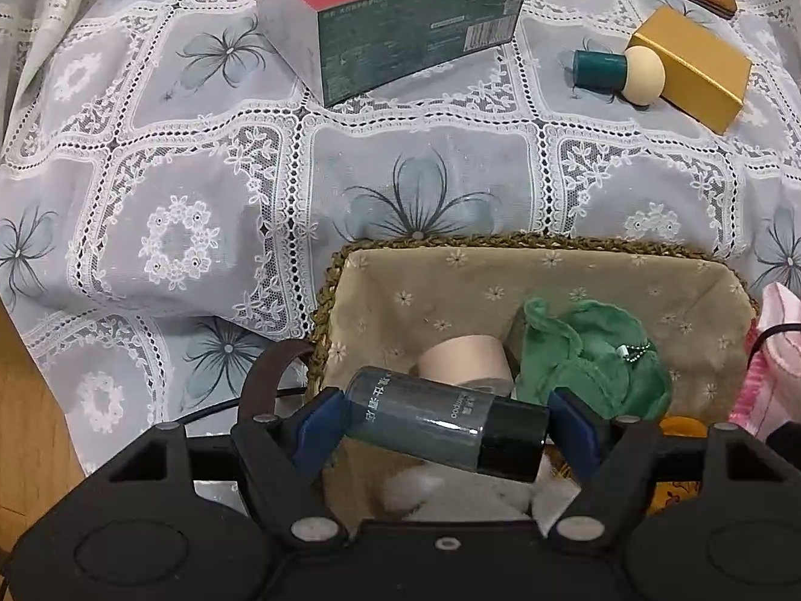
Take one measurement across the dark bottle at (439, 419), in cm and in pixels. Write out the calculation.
Real size ≈ 2.5 cm
Opposite edges: (430, 461), (447, 384)
Size in pixels = √((447 − 430)² + (461 − 384)²) = 79 px
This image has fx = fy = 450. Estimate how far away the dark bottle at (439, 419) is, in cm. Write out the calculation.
Depth = focal length × real size / size in pixels = 450 × 2.5 / 79 = 14.2 cm
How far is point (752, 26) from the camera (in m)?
0.334
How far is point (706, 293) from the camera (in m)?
0.237
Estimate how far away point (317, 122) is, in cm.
20.3
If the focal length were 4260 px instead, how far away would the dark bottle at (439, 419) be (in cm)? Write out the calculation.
Depth = focal length × real size / size in pixels = 4260 × 2.5 / 79 = 134.8 cm
